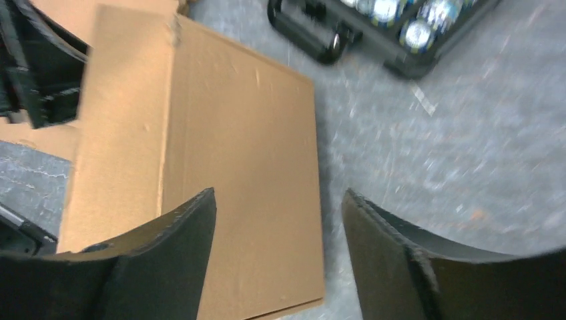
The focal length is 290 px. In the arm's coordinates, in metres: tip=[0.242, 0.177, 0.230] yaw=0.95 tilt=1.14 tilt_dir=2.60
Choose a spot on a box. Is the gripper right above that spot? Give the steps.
Box: pixel (195, 123)
Spot straight below the gripper: (304, 213)
Error right in the picture ≈ -0.071 m
Error up in the picture ≈ 0.060 m
Picture right, in the arm's axes = (cos(yaw), sin(yaw)) = (cos(0.95), sin(0.95)) = (0.582, 0.813)
Picture up, in the arm's axes = (-sin(yaw), cos(yaw)) = (-0.813, 0.582)
Move = error right × picture right + error up × picture up = -0.071 × (0.582, 0.813) + 0.060 × (-0.813, 0.582) = (-0.090, -0.023) m
Target = tip + move = (0.242, 0.177) + (-0.090, -0.023) = (0.152, 0.154) m
Distance to move = √((-0.090)² + (-0.023)²) = 0.093 m
Lined up (within 0.02 m)? 0.093 ≥ 0.02, so no
